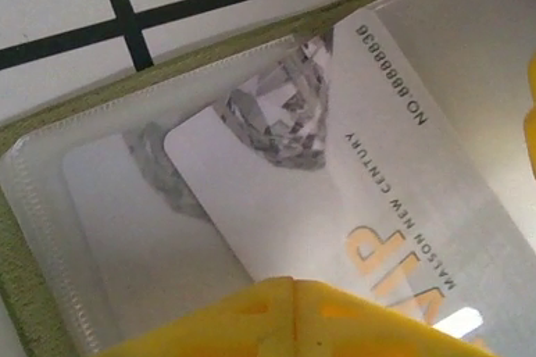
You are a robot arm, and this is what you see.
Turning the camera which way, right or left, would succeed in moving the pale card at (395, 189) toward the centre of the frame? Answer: right
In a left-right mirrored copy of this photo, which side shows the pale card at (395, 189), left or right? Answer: left
